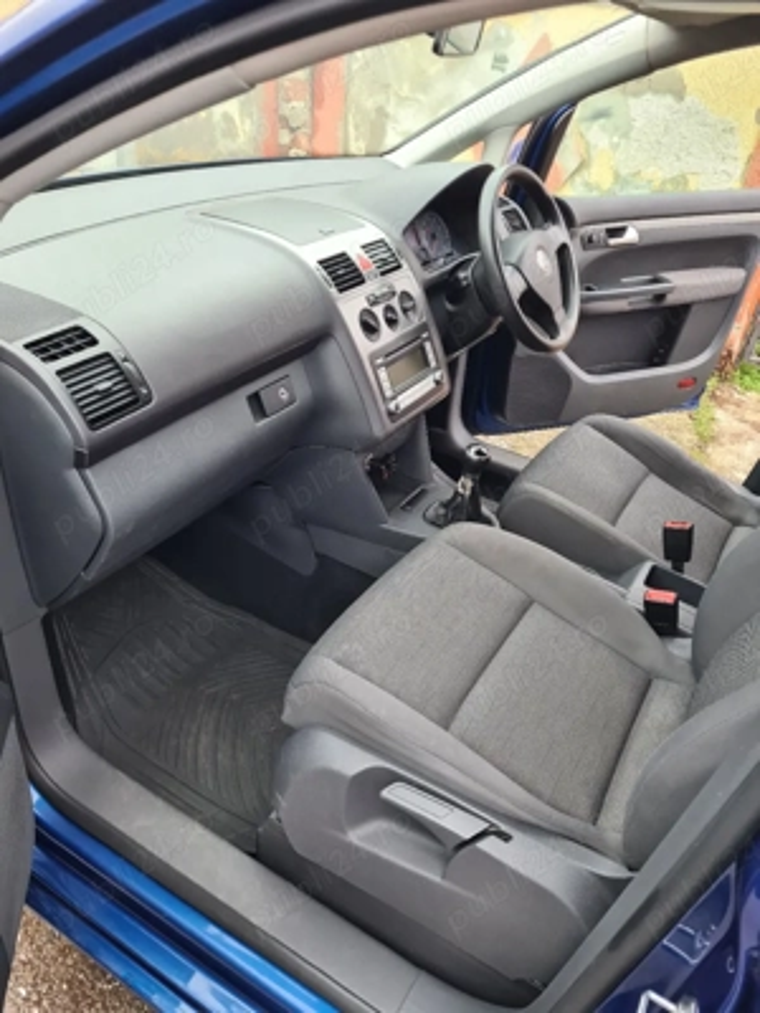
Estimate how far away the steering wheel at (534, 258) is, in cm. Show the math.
Opposite edges: (528, 169), (528, 348)
Physical size ≈ 36.2 cm
Size in the image = 348 − 169 = 179 px
Focal length ≈ 760 px
Distance = focal length × physical size / size in the image = 760 × 36.2 / 179 = 153.7 cm
